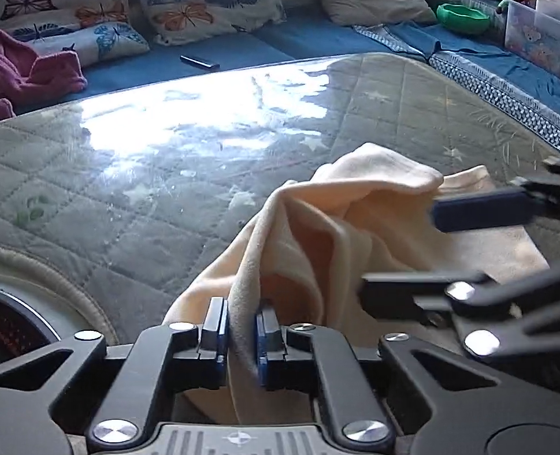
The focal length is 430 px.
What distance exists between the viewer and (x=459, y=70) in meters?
1.418

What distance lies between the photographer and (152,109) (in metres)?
0.397

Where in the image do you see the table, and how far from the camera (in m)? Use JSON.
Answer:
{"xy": [133, 222], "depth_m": 0.280}

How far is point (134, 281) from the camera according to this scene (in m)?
0.242

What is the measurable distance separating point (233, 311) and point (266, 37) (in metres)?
1.593

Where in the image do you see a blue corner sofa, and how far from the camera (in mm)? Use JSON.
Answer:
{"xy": [285, 41], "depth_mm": 1519}

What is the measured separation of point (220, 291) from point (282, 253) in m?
0.040

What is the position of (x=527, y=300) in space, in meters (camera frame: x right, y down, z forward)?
(0.078, 0.024, 0.118)

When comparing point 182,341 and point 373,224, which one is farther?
point 373,224

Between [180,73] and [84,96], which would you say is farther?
[180,73]

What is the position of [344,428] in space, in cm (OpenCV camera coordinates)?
(1.1, 3.3, 6.5)

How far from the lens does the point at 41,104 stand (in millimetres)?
1034

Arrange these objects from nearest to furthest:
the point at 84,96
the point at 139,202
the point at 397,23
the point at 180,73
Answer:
the point at 139,202 → the point at 84,96 → the point at 180,73 → the point at 397,23

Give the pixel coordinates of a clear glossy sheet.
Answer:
(122, 167)

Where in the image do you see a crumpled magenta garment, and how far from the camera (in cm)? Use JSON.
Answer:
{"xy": [19, 75], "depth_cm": 103.7}

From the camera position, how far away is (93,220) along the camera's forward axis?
10.97 inches

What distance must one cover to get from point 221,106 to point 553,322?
364 millimetres

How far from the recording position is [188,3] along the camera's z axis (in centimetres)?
147.4

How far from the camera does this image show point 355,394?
0.076m

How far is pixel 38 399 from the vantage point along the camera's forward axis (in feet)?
0.209

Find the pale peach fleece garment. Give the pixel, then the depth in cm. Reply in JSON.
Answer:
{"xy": [330, 236], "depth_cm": 18.0}

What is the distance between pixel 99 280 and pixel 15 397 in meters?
0.188
